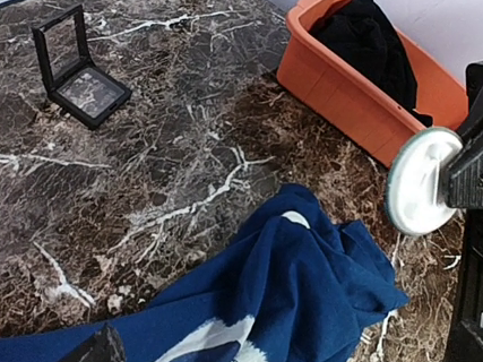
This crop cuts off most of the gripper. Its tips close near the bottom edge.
Depth aside, aligning with the small black hinged case at [79, 72] needs a move of 22.9 centimetres left and 0.2 centimetres up.
The remaining forward travel before the fingers are even with the small black hinged case at [79, 72] is 33.0 centimetres.
